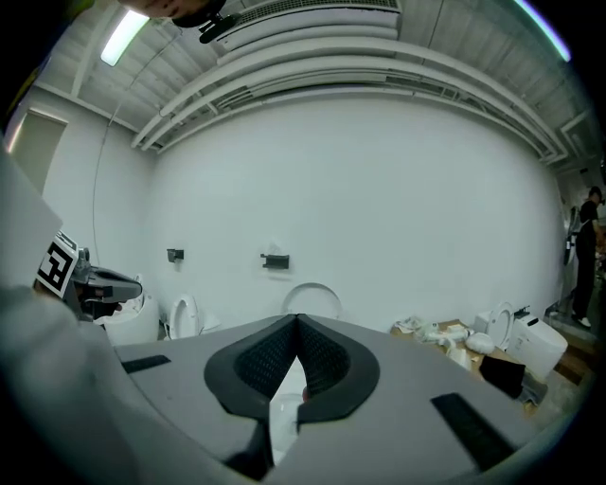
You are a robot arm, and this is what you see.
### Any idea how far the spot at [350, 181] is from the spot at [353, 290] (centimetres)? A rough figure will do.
The Euclidean distance from the spot at [350, 181] to the spot at [353, 290] measures 68 cm.

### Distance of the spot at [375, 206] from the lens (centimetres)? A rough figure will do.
In this image, the depth of the spot at [375, 206] is roughly 79 cm.

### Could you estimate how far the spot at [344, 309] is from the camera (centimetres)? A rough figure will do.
The range from the camera to the spot at [344, 309] is 84 cm.

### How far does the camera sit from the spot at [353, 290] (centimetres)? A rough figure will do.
The camera is separated from the spot at [353, 290] by 83 cm.

